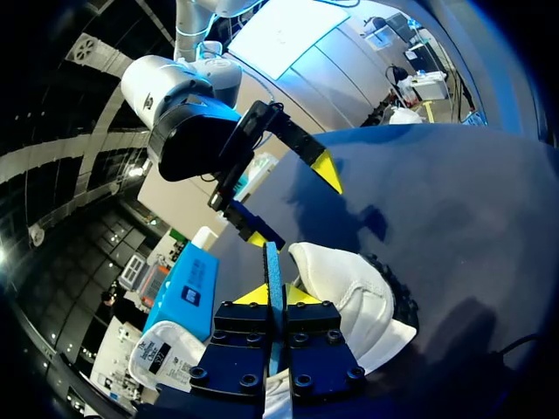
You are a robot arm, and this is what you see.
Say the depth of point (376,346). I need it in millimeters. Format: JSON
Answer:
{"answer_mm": 95}
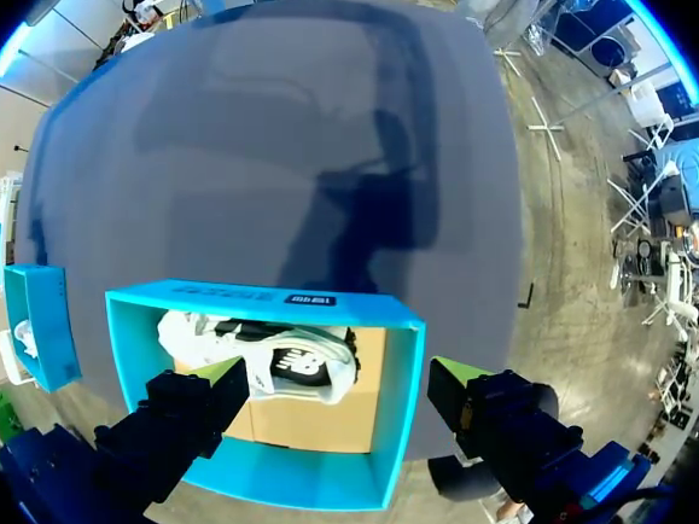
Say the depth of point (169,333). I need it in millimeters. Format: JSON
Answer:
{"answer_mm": 274}
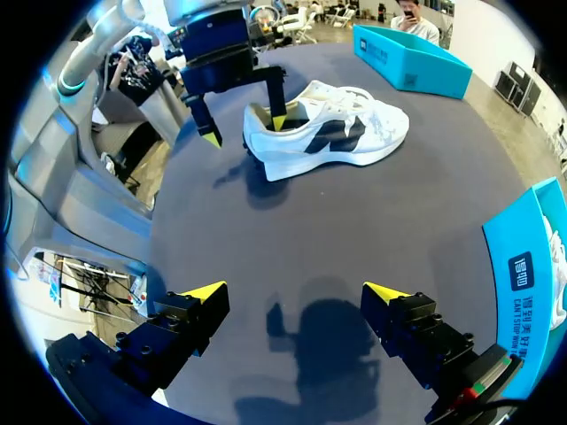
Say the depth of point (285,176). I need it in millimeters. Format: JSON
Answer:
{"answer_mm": 293}
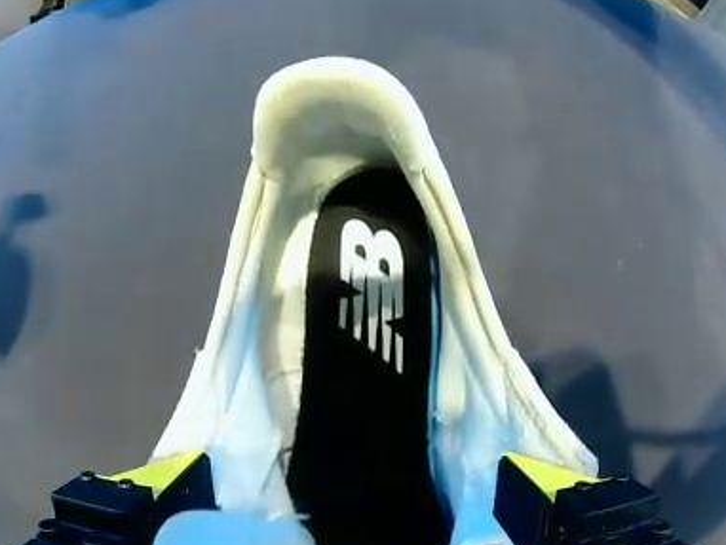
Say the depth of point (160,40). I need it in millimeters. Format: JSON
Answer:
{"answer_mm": 257}
